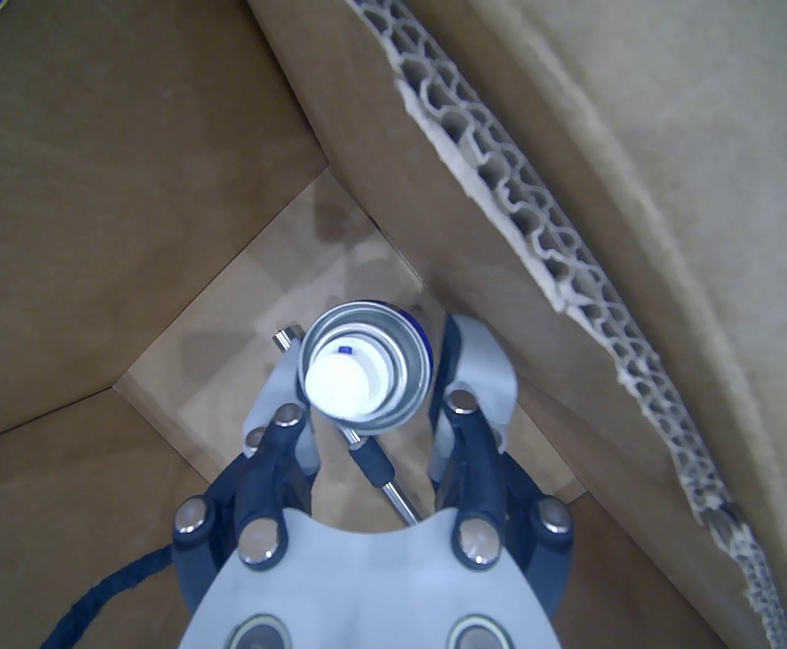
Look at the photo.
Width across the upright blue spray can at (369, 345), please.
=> roughly 4.5 centimetres
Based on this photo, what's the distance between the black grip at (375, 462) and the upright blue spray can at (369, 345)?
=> roughly 12.7 centimetres
